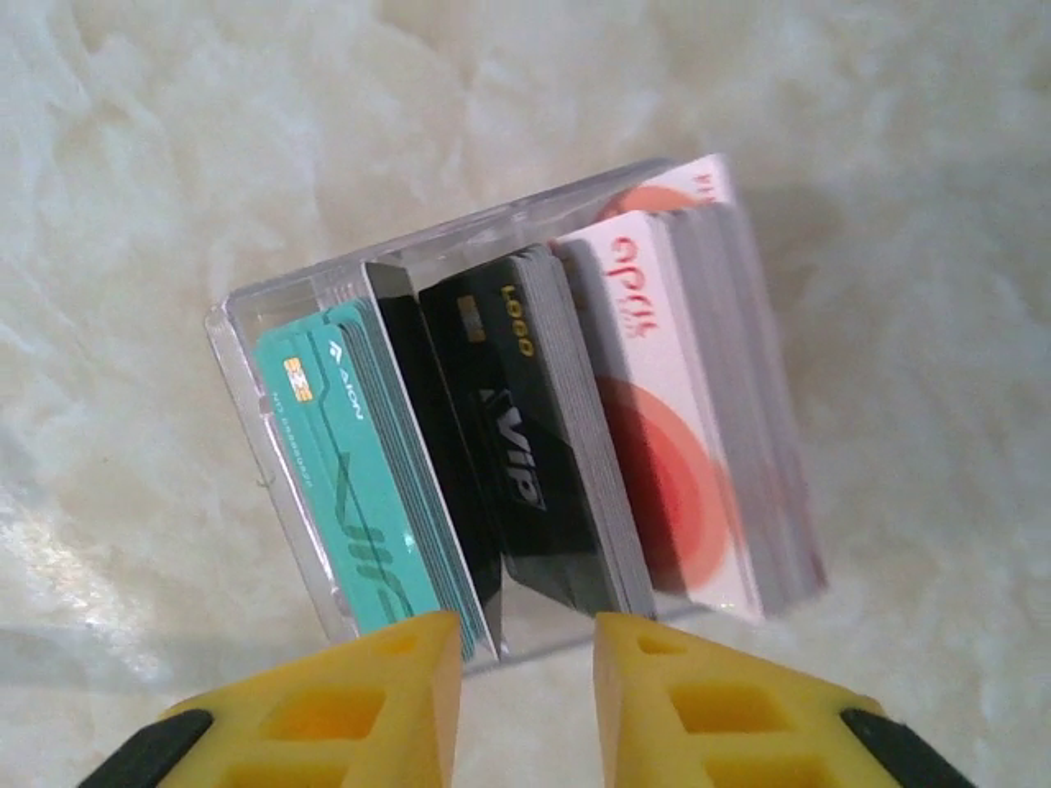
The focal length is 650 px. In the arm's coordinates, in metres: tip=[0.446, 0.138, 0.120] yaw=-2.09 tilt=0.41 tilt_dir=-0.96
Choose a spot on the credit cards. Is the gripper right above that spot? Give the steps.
Credit cards: at (526, 444)
Spot straight below the gripper: (479, 523)
Gap right in the image ~ 0.010 m
Gap up in the image ~ 0.021 m
Image right, in the arm's axes = (cos(yaw), sin(yaw)) = (cos(-2.09), sin(-2.09)) = (-0.496, -0.868)
Image up, in the arm's axes = (-sin(yaw), cos(yaw)) = (0.868, -0.496)
Move = gap right * image right + gap up * image up = 0.010 * (-0.496, -0.868) + 0.021 * (0.868, -0.496) = (0.013, -0.019) m
Target = tip + move = (0.446, 0.138) + (0.013, -0.019) = (0.459, 0.119) m
Length of the move = sqrt(0.013**2 + (-0.019)**2) = 0.023 m
Lined up (within 0.02 m)? 0.023 >= 0.02, so no
